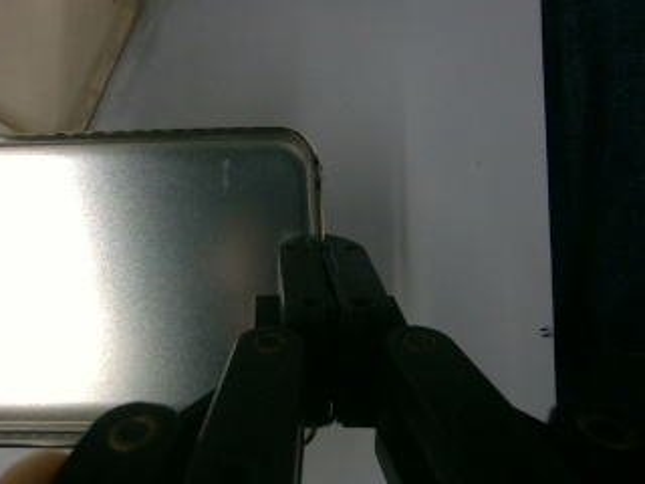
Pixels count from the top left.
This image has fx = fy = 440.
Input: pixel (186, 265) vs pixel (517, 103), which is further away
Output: Between pixel (517, 103) and pixel (186, 265), the one that lies farther from the camera is pixel (517, 103).
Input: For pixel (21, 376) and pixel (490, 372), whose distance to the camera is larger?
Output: For pixel (21, 376) versus pixel (490, 372), the deeper object is pixel (490, 372).
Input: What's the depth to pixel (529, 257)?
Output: The estimated depth of pixel (529, 257) from the camera is 13.4 centimetres.
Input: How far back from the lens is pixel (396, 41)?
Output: Seen from the camera, pixel (396, 41) lies at a depth of 14.6 centimetres.
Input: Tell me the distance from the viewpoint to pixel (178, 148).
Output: The picture puts pixel (178, 148) at a depth of 10.2 centimetres.
